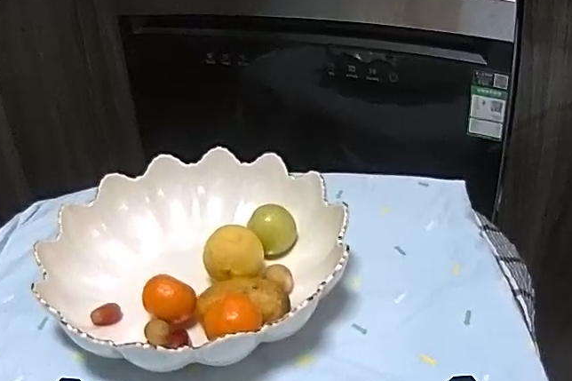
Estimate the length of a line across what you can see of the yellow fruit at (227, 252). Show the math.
True size ≈ 5.2 cm
Opposite edges: (203, 256), (262, 247)
Apparent size = √((262 - 203)² + (256 - 247)²) = 60 px
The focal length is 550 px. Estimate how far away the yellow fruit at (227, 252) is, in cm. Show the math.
Depth = focal length × true size / apparent size = 550 × 5.2 / 60 = 47.7 cm
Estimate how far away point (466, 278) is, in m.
0.47
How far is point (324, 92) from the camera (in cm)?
69.6
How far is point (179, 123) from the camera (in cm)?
85.8
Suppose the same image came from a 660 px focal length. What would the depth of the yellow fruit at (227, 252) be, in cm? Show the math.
Depth = focal length × true size / apparent size = 660 × 5.2 / 60 = 57.2 cm
